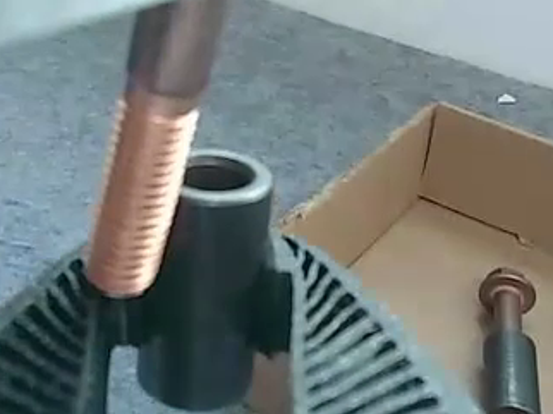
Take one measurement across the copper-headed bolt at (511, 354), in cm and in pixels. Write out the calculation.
Real size: about 1.8 cm
Edges: (482, 356), (535, 353)
Size in pixels = sqrt((535 - 482)^2 + (356 - 353)^2) = 53 px
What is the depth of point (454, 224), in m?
0.356
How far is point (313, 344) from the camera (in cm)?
9.7
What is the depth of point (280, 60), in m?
0.498
